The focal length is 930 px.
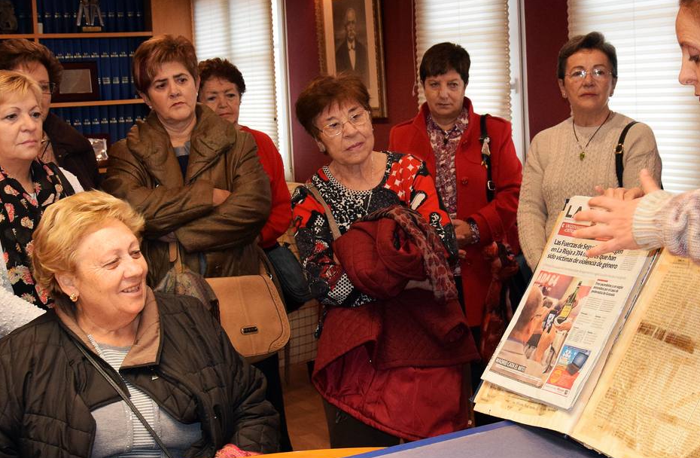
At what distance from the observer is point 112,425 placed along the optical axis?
77.6 inches

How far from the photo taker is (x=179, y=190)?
2953 millimetres

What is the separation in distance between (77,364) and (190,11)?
7662 millimetres

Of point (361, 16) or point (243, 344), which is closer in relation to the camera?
point (243, 344)

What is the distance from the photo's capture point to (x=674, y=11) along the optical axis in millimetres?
4395

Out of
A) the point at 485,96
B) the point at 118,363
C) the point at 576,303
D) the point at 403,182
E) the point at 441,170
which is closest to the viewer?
the point at 576,303

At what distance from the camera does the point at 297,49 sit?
780 centimetres

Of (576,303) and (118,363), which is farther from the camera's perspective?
(118,363)

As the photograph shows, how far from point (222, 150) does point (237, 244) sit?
0.33 meters

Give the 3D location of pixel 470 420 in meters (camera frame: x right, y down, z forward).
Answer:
(0.34, 0.55, 2.61)

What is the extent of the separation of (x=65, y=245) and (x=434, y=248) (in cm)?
94

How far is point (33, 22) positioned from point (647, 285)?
795 cm

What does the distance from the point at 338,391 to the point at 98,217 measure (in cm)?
81

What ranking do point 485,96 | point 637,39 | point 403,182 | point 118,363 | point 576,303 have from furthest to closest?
point 485,96
point 637,39
point 403,182
point 118,363
point 576,303

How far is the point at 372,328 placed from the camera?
2.47 meters

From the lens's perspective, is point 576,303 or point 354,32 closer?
point 576,303

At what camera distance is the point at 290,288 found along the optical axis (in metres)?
3.54

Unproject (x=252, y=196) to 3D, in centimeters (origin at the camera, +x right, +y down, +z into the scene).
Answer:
(-32, -10, 305)

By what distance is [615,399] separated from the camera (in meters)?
1.21

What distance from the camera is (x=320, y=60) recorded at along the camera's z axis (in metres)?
7.36

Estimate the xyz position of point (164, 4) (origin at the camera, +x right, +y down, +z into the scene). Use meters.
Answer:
(-1.76, -2.13, 9.01)

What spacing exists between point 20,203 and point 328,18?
482cm

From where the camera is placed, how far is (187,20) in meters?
9.23
